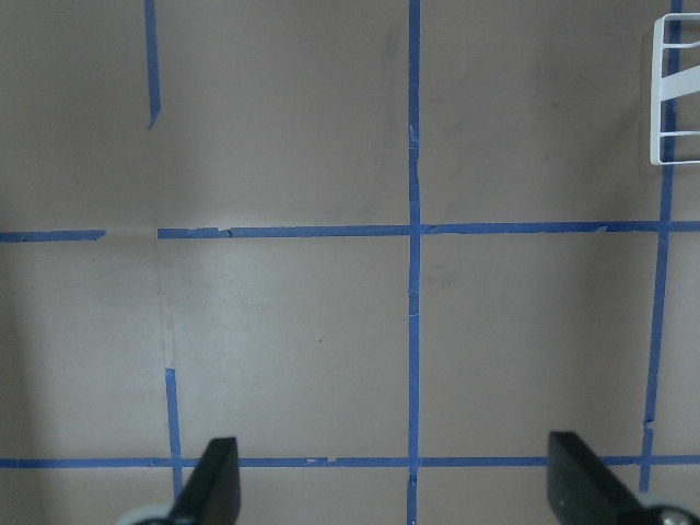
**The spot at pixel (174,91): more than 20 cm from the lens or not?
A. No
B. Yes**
B

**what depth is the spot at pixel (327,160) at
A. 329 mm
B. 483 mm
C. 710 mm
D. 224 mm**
B

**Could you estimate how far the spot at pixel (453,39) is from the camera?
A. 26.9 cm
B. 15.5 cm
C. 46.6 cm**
C

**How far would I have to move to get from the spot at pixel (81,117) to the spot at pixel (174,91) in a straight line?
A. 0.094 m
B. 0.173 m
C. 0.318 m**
A

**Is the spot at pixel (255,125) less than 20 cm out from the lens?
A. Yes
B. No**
B

